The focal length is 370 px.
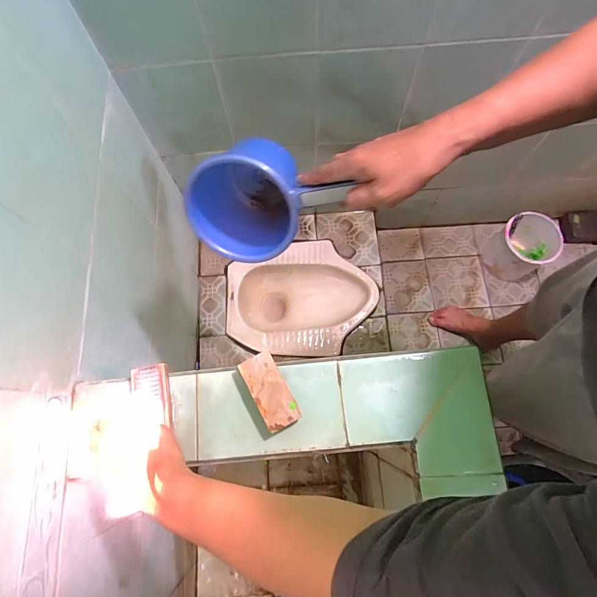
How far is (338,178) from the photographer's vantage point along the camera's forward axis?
0.39 m

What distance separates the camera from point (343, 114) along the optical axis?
883 mm

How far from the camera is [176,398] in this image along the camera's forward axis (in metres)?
0.52

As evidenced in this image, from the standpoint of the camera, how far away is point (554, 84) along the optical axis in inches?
12.98

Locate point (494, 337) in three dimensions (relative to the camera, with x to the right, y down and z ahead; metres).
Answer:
(0.630, 0.126, 1.186)

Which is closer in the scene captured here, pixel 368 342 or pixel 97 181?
pixel 97 181

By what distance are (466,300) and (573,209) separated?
521 mm

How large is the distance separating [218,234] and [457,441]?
447 mm

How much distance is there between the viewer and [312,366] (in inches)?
20.85

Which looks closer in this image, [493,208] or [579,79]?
[579,79]

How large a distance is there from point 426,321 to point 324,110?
81.8 cm

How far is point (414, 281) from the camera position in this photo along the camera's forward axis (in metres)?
1.40

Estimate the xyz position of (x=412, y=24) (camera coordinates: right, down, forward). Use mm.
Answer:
(208, -502, 677)

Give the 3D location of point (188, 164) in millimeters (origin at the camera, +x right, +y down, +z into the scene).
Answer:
(-304, -369, 1022)

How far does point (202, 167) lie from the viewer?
1.406ft

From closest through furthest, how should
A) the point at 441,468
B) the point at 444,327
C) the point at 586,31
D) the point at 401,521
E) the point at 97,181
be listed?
the point at 401,521
the point at 586,31
the point at 441,468
the point at 97,181
the point at 444,327

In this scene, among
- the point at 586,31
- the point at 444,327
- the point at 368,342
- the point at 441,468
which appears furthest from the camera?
the point at 444,327

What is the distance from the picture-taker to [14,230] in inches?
17.84

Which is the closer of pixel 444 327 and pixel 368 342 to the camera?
pixel 368 342

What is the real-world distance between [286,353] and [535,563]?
965 millimetres

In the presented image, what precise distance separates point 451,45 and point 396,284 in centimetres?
81.3

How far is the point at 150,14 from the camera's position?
653 millimetres

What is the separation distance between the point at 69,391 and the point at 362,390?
416 millimetres
